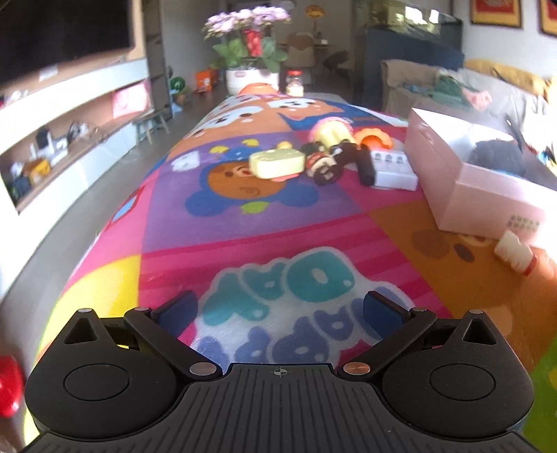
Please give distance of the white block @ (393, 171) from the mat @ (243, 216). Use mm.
166 millimetres
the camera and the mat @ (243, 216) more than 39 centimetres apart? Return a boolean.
false
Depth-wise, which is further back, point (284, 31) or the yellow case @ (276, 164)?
point (284, 31)
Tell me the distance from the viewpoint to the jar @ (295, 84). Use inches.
43.8 inches
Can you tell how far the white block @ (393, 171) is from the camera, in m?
0.257 metres
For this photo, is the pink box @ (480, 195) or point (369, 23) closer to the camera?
the pink box @ (480, 195)
